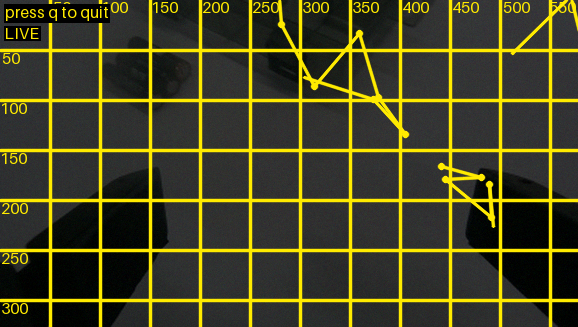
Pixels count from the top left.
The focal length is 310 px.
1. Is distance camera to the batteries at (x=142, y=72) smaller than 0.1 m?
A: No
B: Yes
A
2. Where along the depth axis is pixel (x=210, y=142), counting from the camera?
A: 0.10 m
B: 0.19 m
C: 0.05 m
B
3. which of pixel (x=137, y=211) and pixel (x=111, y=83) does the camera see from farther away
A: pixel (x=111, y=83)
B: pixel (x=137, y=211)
A
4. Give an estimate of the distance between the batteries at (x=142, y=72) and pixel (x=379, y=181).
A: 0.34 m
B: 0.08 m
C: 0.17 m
C
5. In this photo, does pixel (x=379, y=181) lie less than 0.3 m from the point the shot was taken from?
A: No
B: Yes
B
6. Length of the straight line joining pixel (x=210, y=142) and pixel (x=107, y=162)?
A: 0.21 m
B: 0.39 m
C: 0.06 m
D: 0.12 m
C
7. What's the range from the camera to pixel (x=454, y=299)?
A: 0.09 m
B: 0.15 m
B
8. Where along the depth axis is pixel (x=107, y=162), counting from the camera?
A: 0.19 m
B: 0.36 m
A
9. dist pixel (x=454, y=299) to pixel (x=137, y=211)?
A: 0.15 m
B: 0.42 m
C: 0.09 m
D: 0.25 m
A
